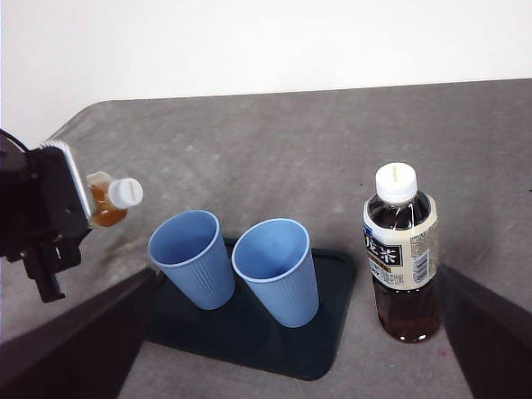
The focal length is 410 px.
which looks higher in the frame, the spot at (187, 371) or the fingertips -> The fingertips.
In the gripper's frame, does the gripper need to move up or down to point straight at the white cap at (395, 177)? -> Down.
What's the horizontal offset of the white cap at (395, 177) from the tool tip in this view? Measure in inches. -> 3.0 in right.
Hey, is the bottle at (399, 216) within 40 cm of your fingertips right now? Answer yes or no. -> Yes.
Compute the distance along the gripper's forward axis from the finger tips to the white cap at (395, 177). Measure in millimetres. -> About 186 mm.
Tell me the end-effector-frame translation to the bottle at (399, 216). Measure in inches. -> 3.2 in right, then 2.7 in down, then 7.1 in forward.
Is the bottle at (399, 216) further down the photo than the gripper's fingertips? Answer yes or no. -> No.
